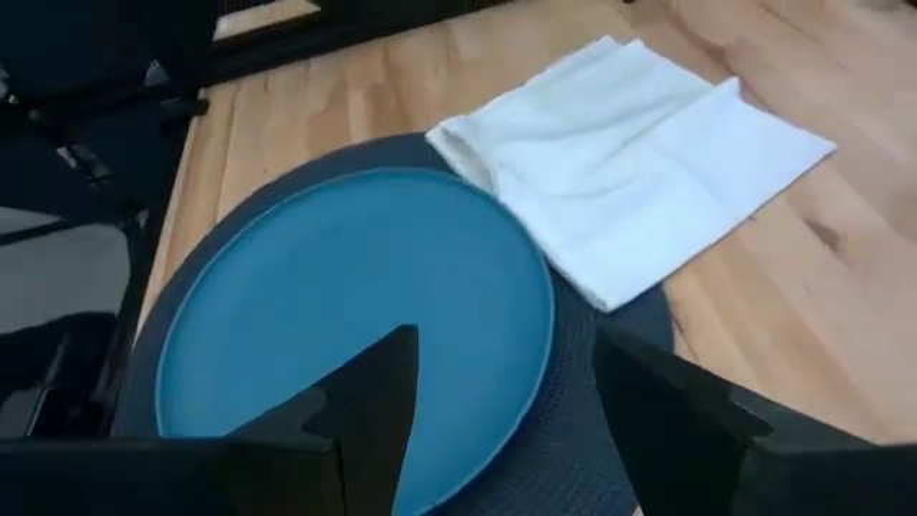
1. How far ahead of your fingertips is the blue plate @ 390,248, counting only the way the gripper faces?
24.1 cm
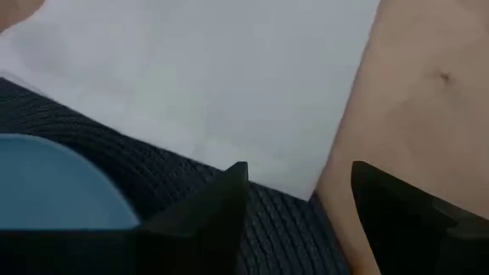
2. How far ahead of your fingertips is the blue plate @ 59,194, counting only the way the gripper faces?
3.3 cm
